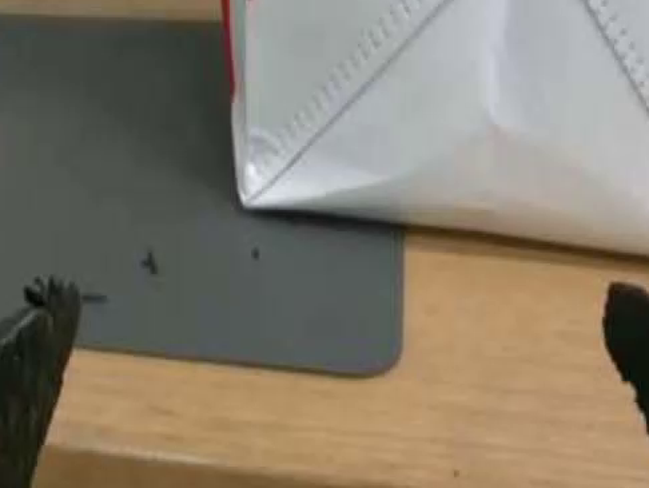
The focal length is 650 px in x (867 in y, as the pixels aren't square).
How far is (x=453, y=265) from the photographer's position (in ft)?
0.884

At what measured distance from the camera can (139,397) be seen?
20.5 cm

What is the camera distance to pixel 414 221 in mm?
279

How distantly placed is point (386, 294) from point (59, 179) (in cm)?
17.4

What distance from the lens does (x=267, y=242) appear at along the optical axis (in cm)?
27.8

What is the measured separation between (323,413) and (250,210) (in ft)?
0.373

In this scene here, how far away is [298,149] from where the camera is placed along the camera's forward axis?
27.5 cm

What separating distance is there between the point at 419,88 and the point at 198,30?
33.7cm

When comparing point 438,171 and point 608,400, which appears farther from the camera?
point 438,171

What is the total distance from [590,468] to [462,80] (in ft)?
0.383

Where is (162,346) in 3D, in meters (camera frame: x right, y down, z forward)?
(-0.056, 0.027, 0.221)

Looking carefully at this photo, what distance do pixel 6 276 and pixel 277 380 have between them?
0.119 meters

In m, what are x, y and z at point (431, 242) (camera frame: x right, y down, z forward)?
(0.046, 0.000, 0.283)

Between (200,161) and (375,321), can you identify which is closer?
(375,321)

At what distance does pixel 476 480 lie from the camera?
7.30 inches

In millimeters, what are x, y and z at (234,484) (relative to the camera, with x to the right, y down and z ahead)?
(-27, 54, 189)

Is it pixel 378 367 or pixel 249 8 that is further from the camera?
pixel 249 8

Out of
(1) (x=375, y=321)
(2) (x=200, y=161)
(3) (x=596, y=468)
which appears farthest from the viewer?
(2) (x=200, y=161)

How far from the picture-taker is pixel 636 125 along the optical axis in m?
0.250

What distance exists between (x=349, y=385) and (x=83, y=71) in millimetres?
327

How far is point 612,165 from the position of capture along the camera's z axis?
255 mm

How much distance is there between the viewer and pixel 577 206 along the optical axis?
261 millimetres

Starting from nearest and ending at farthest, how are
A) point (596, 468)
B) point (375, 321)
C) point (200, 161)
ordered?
1. point (596, 468)
2. point (375, 321)
3. point (200, 161)
